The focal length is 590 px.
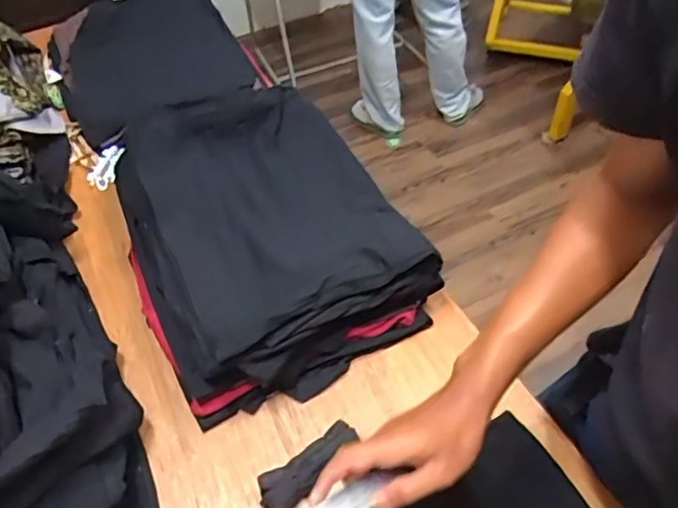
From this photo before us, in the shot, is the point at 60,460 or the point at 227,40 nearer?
the point at 60,460

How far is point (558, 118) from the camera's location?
7.295ft

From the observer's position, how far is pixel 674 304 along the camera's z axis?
38.3 cm

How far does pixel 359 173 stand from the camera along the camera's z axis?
0.94m

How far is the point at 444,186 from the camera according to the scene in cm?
215.9

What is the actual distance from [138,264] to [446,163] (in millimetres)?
1621

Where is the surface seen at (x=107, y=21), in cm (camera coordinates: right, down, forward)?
(-48.1, -48.5, 123.1)

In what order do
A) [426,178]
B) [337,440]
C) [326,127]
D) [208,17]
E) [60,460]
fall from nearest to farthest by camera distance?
1. [60,460]
2. [337,440]
3. [326,127]
4. [208,17]
5. [426,178]

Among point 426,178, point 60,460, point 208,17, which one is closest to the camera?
point 60,460

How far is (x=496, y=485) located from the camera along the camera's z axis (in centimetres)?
68.7

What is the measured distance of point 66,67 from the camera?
127.2cm

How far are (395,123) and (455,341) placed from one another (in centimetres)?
167.4

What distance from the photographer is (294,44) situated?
2.69 m

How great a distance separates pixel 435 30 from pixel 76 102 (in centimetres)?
139.9

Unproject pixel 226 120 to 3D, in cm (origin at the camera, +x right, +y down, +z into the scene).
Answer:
(-18.5, -22.0, 97.1)

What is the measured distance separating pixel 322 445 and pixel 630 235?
401 mm

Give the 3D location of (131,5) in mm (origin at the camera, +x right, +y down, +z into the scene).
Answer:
(-450, -539, 1281)

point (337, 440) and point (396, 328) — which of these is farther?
point (396, 328)

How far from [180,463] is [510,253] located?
143.5 cm

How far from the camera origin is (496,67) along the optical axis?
9.024 ft

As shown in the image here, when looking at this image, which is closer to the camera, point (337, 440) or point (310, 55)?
point (337, 440)

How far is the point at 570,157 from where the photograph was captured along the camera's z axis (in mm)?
2239

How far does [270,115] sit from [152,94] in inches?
12.05
